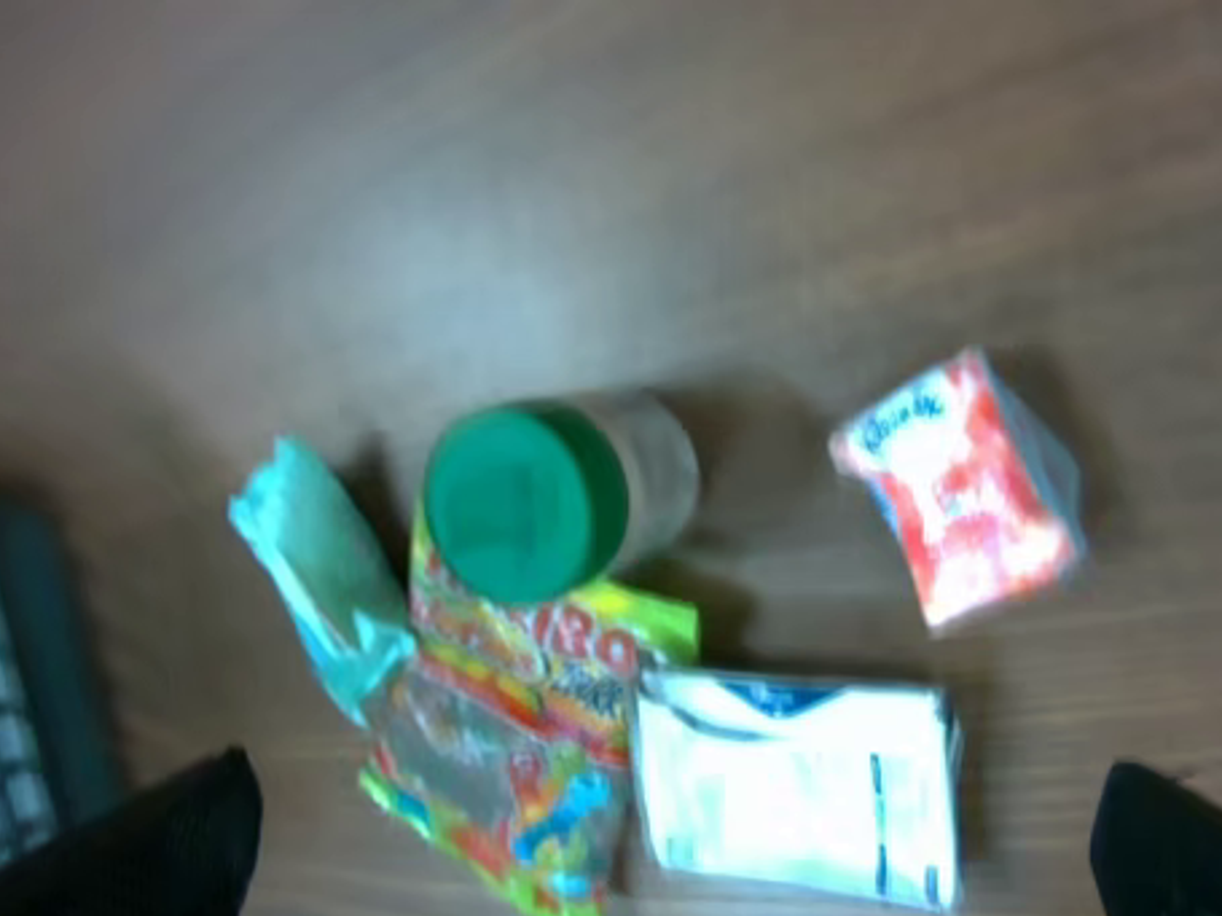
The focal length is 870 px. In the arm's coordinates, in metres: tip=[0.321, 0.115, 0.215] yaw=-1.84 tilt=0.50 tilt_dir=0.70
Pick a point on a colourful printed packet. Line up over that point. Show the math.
Colourful printed packet: pixel (970, 474)
Spot straight below the gripper: (936, 508)
Error right in the image ≈ 0.010 m
Error up in the image ≈ 0.011 m
Image right, in the arm's axes = (cos(yaw), sin(yaw)) = (cos(-1.84), sin(-1.84)) = (-0.266, -0.964)
Image up, in the arm's axes = (-sin(yaw), cos(yaw)) = (0.964, -0.266)
Move = error right · image right + error up · image up = 0.010 · (-0.266, -0.964) + 0.011 · (0.964, -0.266) = (0.008, -0.013) m
Goal = tip + move = (0.321, 0.115) + (0.008, -0.013) = (0.329, 0.102) m
Length of the move = √(0.008² + (-0.013)²) = 0.015 m
Lined up to begin with (within 0.02 m)? 0.015 < 0.02, so yes
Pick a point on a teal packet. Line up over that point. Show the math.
Teal packet: pixel (302, 527)
Spot straight below the gripper: (936, 508)
Error right in the image ≈ -0.269 m
Error up in the image ≈ -0.032 m
Image right, in the arm's axes = (cos(yaw), sin(yaw)) = (cos(-1.84), sin(-1.84)) = (-0.266, -0.964)
Image up, in the arm's axes = (-sin(yaw), cos(yaw)) = (0.964, -0.266)
Move = error right · image right + error up · image up = -0.269 · (-0.266, -0.964) + (-0.032) · (0.964, -0.266) = (0.041, 0.268) m
Goal = tip + move = (0.321, 0.115) + (0.041, 0.268) = (0.362, 0.383) m
Length of the move = √(0.041² + 0.268²) = 0.271 m
Lined up to begin with (within 0.02 m)? 0.271 ≥ 0.02, so no
